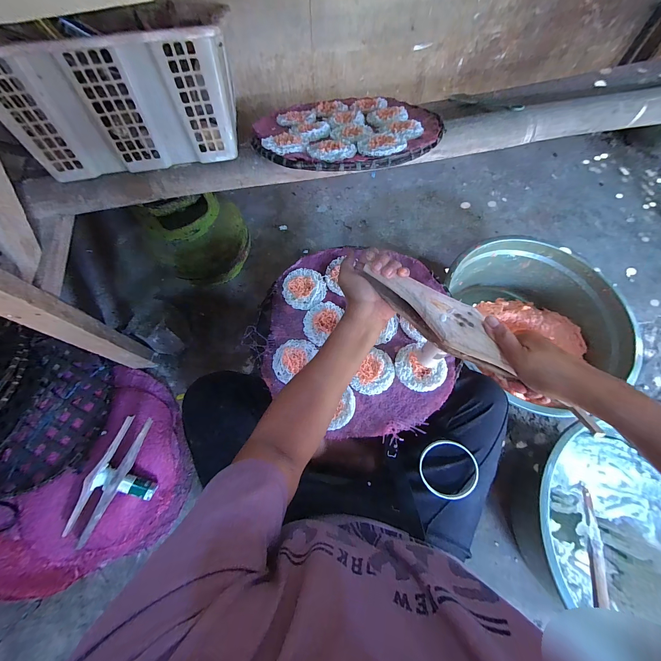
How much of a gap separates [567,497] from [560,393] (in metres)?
0.517

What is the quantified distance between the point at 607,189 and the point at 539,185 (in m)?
0.241

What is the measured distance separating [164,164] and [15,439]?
719 millimetres

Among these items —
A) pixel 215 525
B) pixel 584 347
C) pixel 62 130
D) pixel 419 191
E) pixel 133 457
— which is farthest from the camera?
pixel 419 191

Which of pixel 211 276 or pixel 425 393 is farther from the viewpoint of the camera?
pixel 211 276

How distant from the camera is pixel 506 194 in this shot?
39.65 inches

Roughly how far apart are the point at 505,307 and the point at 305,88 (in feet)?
2.838

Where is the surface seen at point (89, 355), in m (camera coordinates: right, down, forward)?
(-0.620, 0.064, 0.741)

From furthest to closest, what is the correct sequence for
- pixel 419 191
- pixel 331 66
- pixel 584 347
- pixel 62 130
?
1. pixel 419 191
2. pixel 331 66
3. pixel 584 347
4. pixel 62 130

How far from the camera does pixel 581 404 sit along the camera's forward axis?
285 millimetres

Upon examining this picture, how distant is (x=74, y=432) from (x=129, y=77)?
0.737 metres

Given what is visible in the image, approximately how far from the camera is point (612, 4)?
0.833 meters

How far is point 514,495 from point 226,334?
79.6cm

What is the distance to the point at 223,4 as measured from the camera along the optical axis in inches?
25.74

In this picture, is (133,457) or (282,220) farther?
(282,220)

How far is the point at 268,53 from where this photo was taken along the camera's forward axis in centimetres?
77.4

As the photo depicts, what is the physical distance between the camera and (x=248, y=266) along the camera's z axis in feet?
2.897

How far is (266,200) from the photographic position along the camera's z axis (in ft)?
3.295

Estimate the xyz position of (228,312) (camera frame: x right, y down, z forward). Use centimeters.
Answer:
(-29.4, -5.2, 83.2)

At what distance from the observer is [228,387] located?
20.13 inches

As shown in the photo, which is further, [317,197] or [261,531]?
[317,197]

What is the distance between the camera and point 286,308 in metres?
0.530

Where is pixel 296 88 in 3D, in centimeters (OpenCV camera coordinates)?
(-10.1, -72.6, 86.5)
